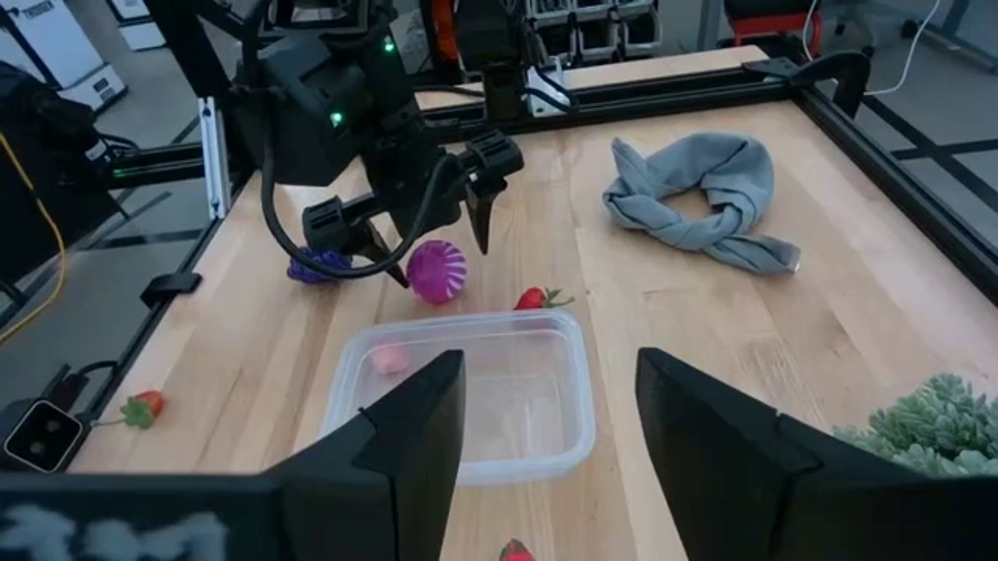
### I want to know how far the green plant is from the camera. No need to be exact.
21cm

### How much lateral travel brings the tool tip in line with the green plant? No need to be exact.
right by 17cm

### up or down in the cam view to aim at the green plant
down

